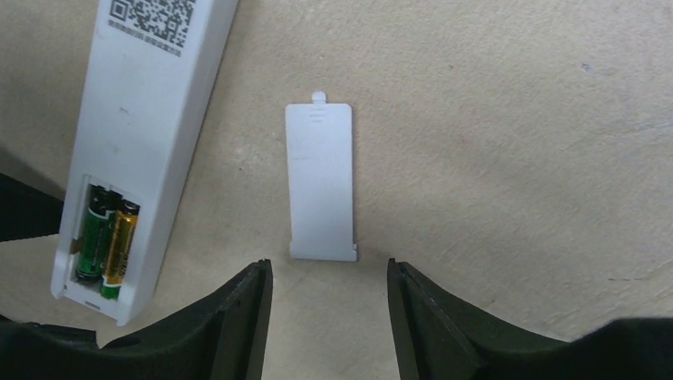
### Which of the remote near (157, 94) and the loose white battery cover near (322, 182) is the camera farther from?
The loose white battery cover

### Find the depth of point (610, 128).
Roughly 13.2cm

### Depth reading at point (377, 86)?
Roughly 13.9cm

### Depth estimate for point (544, 178), please.
Roughly 14.0cm

